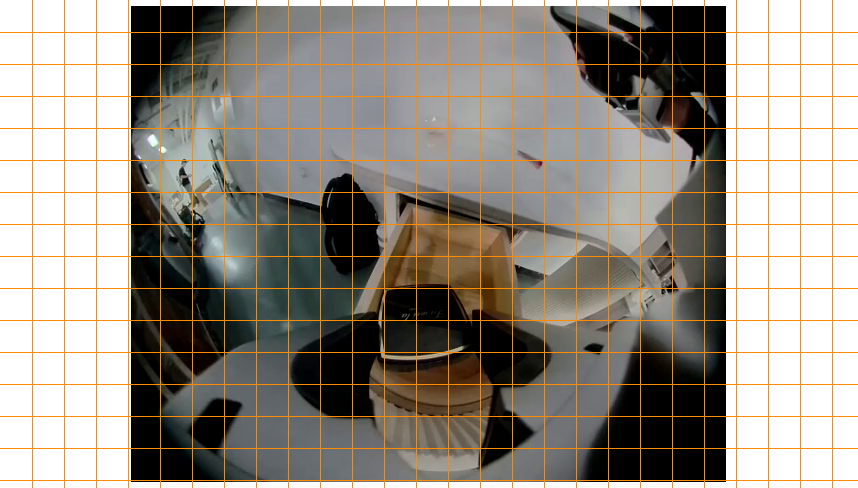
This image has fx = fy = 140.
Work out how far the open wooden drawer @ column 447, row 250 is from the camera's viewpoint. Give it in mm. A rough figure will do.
347
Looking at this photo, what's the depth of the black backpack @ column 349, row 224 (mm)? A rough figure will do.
699
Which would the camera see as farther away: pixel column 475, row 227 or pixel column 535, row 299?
pixel column 535, row 299
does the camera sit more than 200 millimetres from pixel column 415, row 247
yep
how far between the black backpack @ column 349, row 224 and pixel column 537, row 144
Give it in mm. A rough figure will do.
976
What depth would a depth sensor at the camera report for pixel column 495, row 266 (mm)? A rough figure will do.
264
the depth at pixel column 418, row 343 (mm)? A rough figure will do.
85
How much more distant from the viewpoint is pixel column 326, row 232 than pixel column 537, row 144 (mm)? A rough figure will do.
282
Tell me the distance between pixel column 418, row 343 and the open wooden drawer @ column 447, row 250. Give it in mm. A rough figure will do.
273
